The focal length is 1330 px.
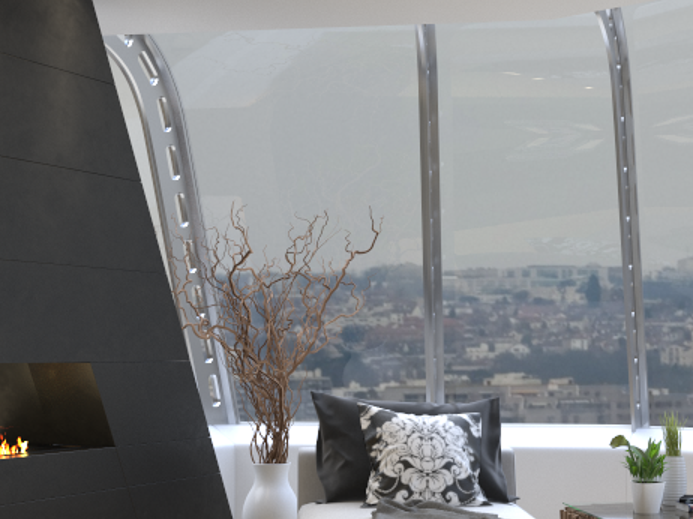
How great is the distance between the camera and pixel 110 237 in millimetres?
6282

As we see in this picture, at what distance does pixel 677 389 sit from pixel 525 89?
6.76 feet

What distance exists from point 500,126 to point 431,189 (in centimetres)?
56

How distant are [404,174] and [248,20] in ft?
5.67

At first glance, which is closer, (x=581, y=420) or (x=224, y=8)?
(x=224, y=8)

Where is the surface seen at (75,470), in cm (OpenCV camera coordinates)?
(-122, 95, 600)

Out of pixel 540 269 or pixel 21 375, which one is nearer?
pixel 21 375

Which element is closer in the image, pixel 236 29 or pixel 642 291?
pixel 236 29

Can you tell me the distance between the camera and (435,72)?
7975mm

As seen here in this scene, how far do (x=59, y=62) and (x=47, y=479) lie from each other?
185 cm

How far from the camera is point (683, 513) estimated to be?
20.8 ft

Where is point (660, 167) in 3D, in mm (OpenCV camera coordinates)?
(1860, -545, 7850)

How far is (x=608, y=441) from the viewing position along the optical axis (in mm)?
7934

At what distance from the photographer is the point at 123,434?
6.32 metres

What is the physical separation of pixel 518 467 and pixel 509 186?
1705mm

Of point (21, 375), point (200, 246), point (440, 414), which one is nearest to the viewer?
point (21, 375)

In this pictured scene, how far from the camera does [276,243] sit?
27.7 ft

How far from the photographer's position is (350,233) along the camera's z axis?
835cm

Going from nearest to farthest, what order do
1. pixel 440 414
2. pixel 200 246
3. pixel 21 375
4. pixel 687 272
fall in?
pixel 21 375
pixel 440 414
pixel 687 272
pixel 200 246

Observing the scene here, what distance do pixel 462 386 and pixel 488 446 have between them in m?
1.67

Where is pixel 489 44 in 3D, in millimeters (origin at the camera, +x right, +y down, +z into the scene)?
(841, -1258, 7839)

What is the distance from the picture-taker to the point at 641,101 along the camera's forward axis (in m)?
7.83

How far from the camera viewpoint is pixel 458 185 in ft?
26.8
